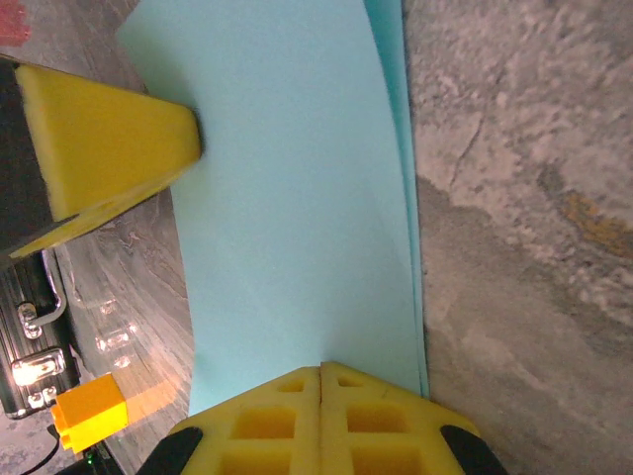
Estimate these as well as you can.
Pixel 55,39 sits 8 in from the camera.
The distance separating pixel 159,232 and pixel 322,298 is roughly 4 in.
Seen from the camera, pixel 296,298 lies at a depth of 4 in.
